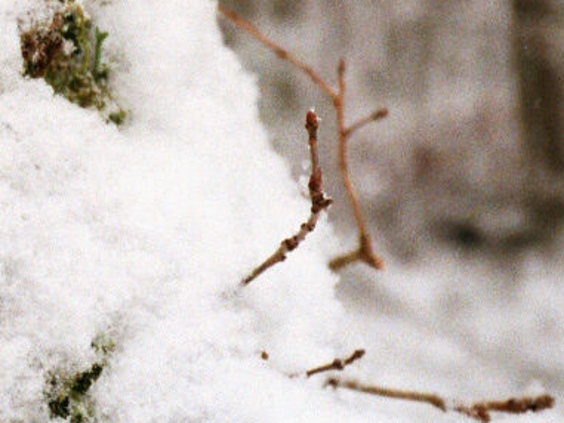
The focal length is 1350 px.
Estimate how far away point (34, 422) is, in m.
0.219
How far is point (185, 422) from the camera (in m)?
0.221
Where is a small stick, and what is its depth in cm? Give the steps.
Position in the image: (342, 133)
Edges: (236, 11), (382, 265)
Span in pixels = √((382 − 236)² + (265 − 11)²) = 293 px
Real span ≈ 6.0 cm
Distance from the camera = focal length × real span / span in pixels = 1350 × 6.0 / 293 = 27.6 cm
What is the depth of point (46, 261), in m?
0.226
